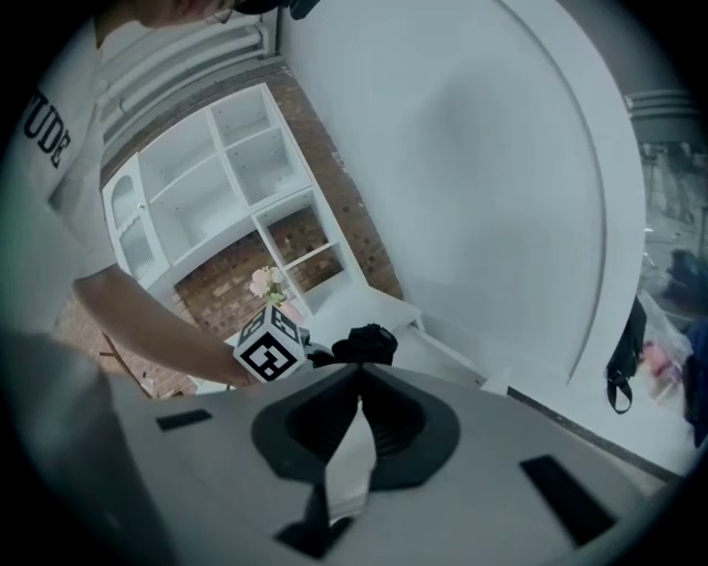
Q: Would you say the point at [466, 215] sits under 70 centimeters away from the camera?
A: yes
Q: What distance separates the point at [269, 339] from the camera?
A: 18.1 centimeters
Q: How far off is the point at [391, 272] from whoever took this picture?
A: 116.3 centimeters
